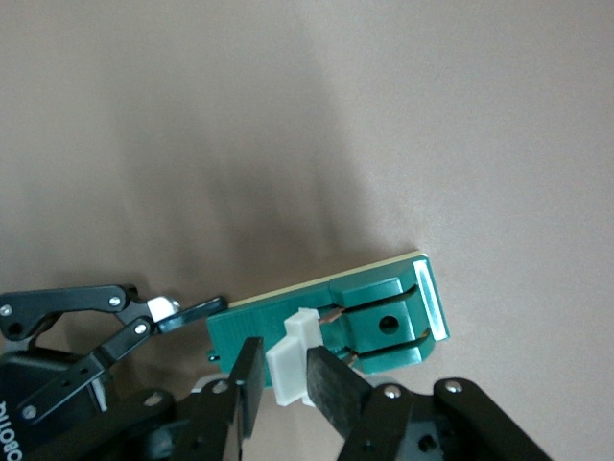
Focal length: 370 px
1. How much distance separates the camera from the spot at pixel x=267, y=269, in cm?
21.9 cm
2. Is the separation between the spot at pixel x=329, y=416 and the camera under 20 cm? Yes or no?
Yes
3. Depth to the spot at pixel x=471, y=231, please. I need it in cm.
20.7 cm
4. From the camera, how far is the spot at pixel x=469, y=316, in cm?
21.0 cm
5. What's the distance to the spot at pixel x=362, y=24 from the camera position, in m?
0.207 m
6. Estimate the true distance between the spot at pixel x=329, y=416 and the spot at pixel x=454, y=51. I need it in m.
0.197 m
